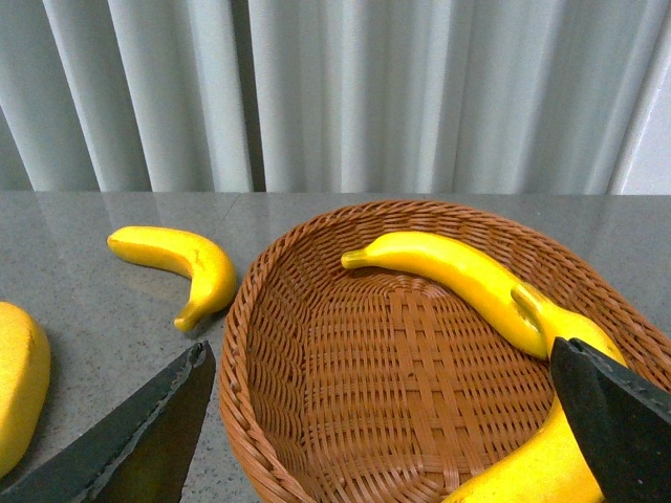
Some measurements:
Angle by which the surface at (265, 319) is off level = 66°
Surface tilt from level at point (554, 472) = 12°
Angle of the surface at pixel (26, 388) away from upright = 19°
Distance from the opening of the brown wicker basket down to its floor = 54 mm
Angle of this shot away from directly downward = 61°
